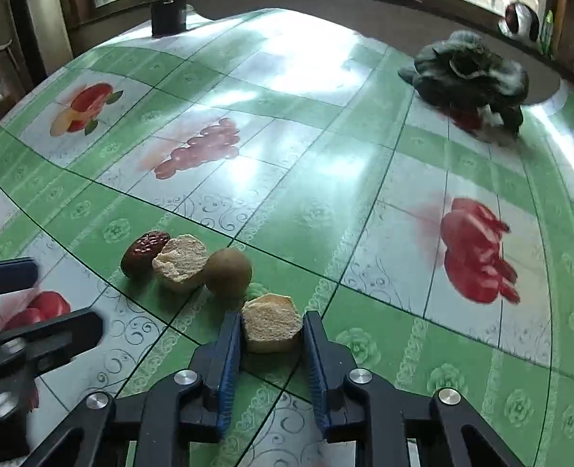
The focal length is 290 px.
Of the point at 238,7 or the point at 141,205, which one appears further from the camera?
the point at 238,7

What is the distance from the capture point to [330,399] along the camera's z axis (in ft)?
0.233

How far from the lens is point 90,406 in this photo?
5.5cm

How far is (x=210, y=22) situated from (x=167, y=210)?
1.225ft

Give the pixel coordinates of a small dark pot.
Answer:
(167, 16)

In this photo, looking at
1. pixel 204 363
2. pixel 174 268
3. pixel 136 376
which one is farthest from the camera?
pixel 174 268

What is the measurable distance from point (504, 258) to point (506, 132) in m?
0.236

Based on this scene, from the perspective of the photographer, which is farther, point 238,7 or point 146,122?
point 238,7

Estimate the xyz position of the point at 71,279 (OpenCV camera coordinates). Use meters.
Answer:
(-0.129, 0.026, 0.141)

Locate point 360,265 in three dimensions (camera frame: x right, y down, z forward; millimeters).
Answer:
(39, 17, 152)

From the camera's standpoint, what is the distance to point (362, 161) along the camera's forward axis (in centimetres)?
21.2

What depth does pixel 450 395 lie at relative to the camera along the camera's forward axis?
6.5 cm

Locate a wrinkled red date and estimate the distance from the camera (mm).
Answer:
(143, 251), 140 mm

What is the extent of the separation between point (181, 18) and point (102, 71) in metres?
0.160

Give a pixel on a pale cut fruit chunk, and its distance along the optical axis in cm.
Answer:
[270,323], 11.6 cm

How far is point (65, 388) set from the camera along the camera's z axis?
0.325 feet

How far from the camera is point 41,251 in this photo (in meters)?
0.154

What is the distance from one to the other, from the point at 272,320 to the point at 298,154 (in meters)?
0.138

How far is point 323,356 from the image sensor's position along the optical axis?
8.9 cm

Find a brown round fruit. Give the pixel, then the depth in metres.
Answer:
(229, 272), 0.127 metres

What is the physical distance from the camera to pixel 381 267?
0.497ft
